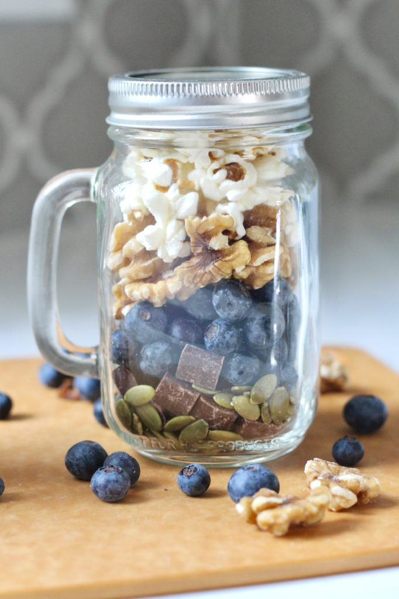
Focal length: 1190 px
Operator: camera to the silver metal lid distance pls
Robot: 40.9 cm
Operator: camera to the chocolate chunk located at (254, 428) distance pls
Robot: 42.7 cm
Operator: How far from the camera would you say the blueberry located at (251, 481) is?
Robot: 40.6 cm
